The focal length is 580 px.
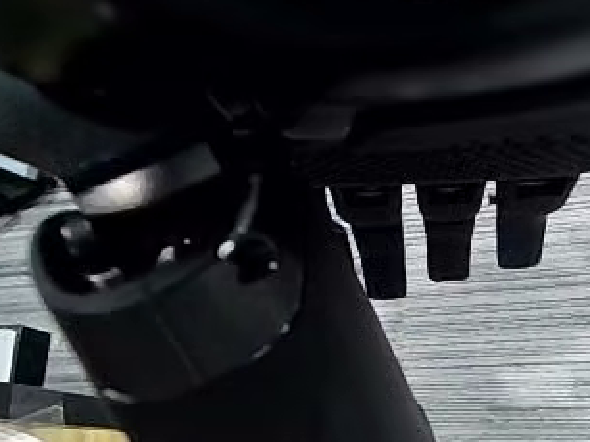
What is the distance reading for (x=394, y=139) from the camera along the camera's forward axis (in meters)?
0.06

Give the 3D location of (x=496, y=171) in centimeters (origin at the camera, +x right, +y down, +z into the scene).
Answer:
(2.6, -0.7, 7.4)

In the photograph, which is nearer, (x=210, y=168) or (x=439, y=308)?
(x=210, y=168)

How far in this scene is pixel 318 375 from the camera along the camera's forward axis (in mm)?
71

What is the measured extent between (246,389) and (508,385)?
567 millimetres

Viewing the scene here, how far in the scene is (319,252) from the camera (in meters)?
0.07

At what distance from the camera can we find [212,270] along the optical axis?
6.3 cm

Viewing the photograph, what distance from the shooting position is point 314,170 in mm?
71

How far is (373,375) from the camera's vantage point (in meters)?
0.08

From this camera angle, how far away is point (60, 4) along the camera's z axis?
0.175ft

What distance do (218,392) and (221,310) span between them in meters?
0.01

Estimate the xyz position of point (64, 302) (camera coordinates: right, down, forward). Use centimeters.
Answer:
(-2.5, 0.9, 6.7)

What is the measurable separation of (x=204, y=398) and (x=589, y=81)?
0.05m

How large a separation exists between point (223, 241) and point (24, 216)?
3.052 ft

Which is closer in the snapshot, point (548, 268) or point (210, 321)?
point (210, 321)

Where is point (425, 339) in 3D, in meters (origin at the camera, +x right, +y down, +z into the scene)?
(0.142, 0.127, 0.617)

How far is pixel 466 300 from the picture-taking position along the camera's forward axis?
618 millimetres

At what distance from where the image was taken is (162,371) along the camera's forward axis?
0.07 m

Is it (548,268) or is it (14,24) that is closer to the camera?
(14,24)

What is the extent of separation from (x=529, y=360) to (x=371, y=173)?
566 millimetres

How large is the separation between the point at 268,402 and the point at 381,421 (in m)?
0.02
